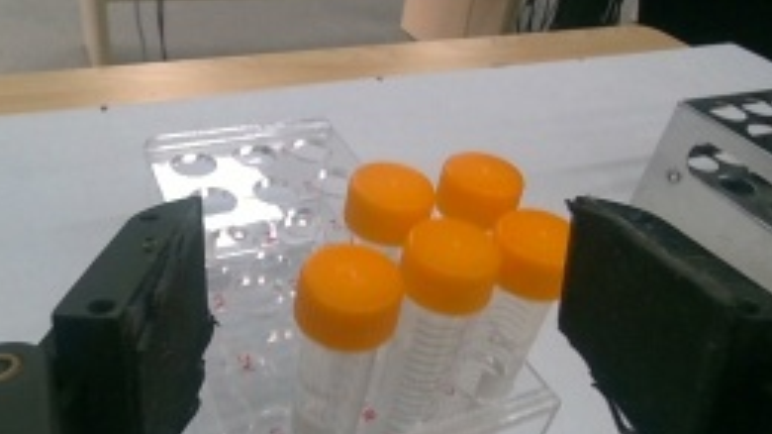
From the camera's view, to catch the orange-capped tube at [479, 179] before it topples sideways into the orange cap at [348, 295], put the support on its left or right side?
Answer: left
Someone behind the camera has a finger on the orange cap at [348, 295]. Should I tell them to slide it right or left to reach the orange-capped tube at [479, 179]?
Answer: right
